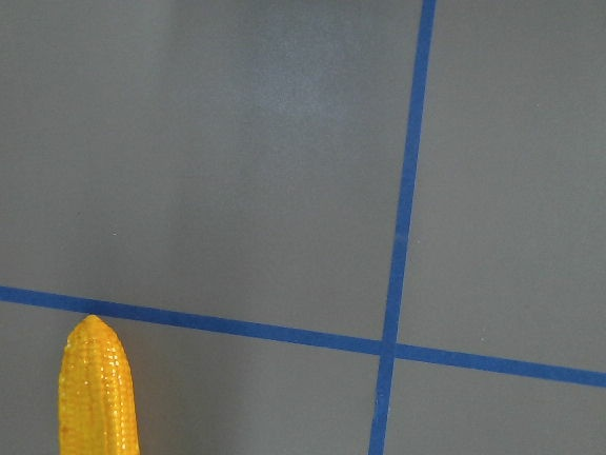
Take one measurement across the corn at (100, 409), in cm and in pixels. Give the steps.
Physical size ≈ 4.4 cm
Edge pixels: (58, 411), (133, 409)
Size in pixels = √((133 − 58)² + (411 − 409)²) = 75 px
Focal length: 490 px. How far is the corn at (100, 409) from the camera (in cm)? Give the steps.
Distance = focal length × physical size / size in pixels = 490 × 4.4 / 75 = 28.7 cm
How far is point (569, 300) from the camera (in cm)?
33.9
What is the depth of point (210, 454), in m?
0.33
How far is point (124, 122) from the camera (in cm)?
34.5
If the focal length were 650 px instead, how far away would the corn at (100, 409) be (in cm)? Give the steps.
Distance = focal length × physical size / size in pixels = 650 × 4.4 / 75 = 38.1 cm
